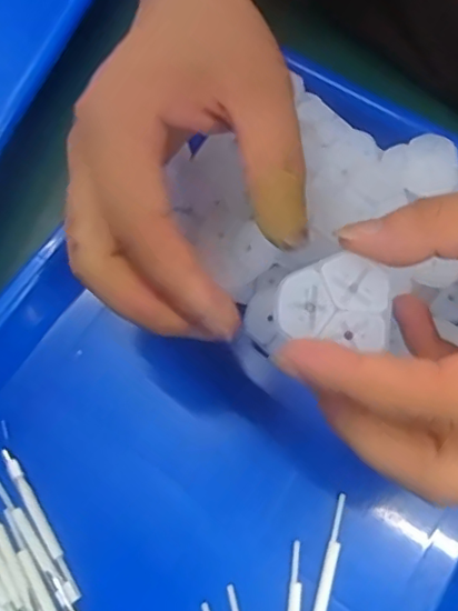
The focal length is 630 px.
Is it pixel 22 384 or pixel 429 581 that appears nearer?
pixel 429 581

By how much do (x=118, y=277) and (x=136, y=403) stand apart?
96mm

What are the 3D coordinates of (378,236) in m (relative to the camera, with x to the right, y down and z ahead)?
(0.047, -0.022, 0.191)

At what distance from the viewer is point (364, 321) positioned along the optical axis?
0.644 ft

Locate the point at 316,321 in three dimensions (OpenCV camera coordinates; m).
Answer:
(0.028, 0.005, 0.198)

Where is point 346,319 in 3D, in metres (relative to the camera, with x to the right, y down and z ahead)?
(0.037, 0.004, 0.198)

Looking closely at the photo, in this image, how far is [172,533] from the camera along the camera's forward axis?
28.4 cm

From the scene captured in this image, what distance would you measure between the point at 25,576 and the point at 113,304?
0.130 meters

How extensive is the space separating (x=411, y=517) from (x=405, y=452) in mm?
105

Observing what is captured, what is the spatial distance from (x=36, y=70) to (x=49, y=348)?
0.493ft

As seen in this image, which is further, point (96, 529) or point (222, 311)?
point (96, 529)

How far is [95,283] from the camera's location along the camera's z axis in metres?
0.229

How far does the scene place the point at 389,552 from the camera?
272 mm

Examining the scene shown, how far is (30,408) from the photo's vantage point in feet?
0.992

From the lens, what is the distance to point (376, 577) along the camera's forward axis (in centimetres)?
26.9

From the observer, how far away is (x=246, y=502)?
0.937 ft

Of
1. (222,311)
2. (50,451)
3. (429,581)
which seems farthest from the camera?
(50,451)

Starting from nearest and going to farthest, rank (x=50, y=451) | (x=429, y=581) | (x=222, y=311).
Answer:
(x=222, y=311) → (x=429, y=581) → (x=50, y=451)

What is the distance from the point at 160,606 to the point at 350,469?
0.097 meters

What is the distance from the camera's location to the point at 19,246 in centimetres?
37.0

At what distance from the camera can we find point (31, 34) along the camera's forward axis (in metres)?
0.387

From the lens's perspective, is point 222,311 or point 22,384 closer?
point 222,311

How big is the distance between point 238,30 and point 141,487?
200 millimetres
